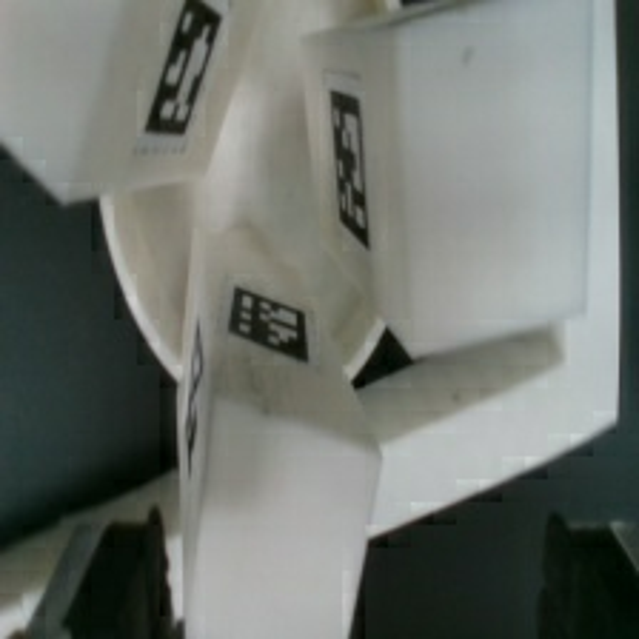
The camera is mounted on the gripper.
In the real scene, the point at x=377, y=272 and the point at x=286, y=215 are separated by seven centimetres, point to point.
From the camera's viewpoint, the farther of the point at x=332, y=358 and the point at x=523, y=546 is the point at x=523, y=546.
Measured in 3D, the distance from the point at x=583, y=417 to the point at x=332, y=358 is ten centimetres.
